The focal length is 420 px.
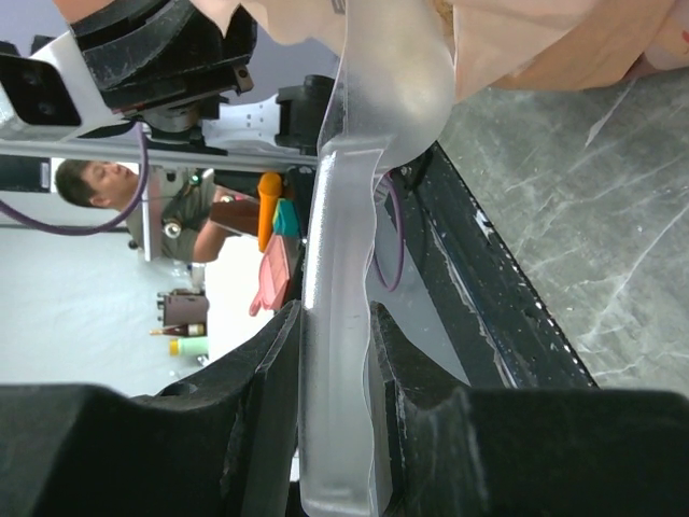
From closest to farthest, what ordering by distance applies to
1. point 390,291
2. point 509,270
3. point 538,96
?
1. point 538,96
2. point 509,270
3. point 390,291

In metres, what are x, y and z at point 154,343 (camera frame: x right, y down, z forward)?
(-1.261, 0.552, 2.681)

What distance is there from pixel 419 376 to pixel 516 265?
29.6 centimetres

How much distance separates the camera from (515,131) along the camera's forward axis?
35.2cm

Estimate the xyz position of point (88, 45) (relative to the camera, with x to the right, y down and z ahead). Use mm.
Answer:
(-153, -122, 243)

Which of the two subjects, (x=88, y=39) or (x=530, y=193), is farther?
(x=530, y=193)

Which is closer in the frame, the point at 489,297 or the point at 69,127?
the point at 69,127

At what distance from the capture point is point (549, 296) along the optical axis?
12.51 inches

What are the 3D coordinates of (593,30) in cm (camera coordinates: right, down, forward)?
(11.3, -10.5, 19.5)

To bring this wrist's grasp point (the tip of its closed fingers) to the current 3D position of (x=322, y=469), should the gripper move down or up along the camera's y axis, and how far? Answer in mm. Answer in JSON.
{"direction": "down", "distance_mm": 44}

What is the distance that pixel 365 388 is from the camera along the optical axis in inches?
5.18

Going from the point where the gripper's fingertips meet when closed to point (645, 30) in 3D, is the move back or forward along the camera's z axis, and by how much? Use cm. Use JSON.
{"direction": "forward", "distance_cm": 5.0}

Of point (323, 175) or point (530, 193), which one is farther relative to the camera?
point (530, 193)

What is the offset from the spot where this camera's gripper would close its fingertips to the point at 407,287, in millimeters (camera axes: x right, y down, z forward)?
(72, 19, 364)

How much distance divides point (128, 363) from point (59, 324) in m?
0.53

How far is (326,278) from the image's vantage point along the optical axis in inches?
5.48

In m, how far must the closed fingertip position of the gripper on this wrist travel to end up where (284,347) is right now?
0.05

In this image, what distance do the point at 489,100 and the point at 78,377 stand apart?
281.5 cm

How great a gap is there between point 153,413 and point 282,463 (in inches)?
2.51

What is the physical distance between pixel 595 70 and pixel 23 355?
3107 mm

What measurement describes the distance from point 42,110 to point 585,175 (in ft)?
1.14

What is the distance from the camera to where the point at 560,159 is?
30.9 cm

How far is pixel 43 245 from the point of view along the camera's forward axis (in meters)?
3.01

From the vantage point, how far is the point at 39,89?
9.61 inches

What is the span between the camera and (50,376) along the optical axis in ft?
7.91

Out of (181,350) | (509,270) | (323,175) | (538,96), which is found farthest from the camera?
(181,350)

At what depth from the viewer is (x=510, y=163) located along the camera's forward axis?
1.174ft
